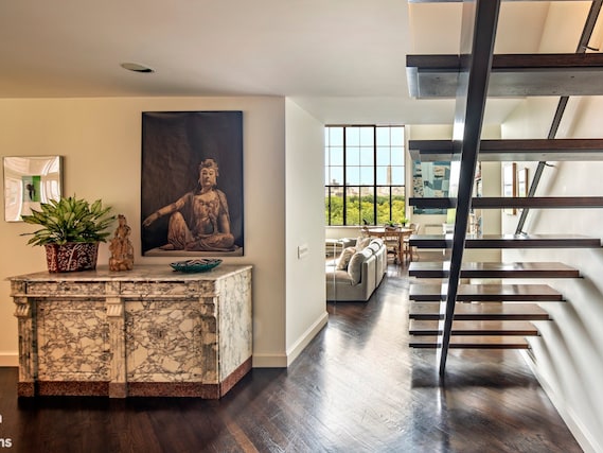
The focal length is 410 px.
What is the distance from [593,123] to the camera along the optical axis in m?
2.34

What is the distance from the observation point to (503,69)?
1.23m

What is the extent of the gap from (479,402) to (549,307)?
87 cm

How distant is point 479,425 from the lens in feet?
8.76

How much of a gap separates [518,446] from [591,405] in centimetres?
47

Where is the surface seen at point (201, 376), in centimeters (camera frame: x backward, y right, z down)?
(-309, -75, 112)

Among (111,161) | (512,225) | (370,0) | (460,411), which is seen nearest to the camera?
(370,0)

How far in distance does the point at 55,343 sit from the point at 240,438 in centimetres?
167

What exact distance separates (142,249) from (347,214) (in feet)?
30.9

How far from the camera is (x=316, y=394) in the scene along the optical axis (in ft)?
10.3

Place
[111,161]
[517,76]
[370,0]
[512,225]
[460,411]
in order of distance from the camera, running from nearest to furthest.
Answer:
1. [517,76]
2. [370,0]
3. [460,411]
4. [111,161]
5. [512,225]

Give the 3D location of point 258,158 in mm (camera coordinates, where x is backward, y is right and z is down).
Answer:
(-3728, -392, -614)

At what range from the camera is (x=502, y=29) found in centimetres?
322

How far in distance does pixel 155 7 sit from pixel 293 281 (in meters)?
2.54

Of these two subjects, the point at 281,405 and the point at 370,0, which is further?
the point at 281,405

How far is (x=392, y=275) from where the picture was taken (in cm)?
872

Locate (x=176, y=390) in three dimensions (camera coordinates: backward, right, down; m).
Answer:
(-3.12, -0.94, 1.24)

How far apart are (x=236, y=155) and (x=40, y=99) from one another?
1878mm

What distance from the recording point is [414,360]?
3849 mm

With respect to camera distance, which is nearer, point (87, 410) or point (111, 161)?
point (87, 410)

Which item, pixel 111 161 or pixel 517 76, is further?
pixel 111 161

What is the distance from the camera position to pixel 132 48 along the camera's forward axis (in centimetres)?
257

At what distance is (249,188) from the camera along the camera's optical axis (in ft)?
12.2
